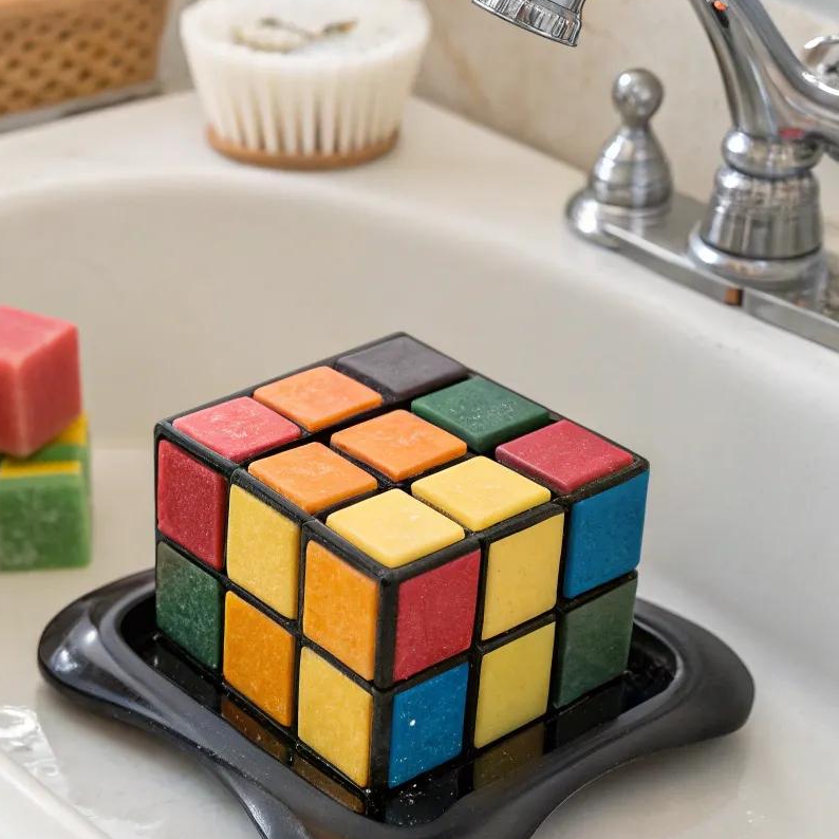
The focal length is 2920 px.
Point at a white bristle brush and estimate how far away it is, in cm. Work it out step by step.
Location: (304, 68)
Edge pixels: (193, 74), (421, 57)
Size in the image = √((421 - 193)² + (74 - 57)²) = 229 px
Physical size ≈ 6.7 cm
Distance = focal length × physical size / size in the image = 2920 × 6.7 / 229 = 85.4 cm
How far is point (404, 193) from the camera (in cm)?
85.0
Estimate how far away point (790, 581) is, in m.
0.767
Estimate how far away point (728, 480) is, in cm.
77.7
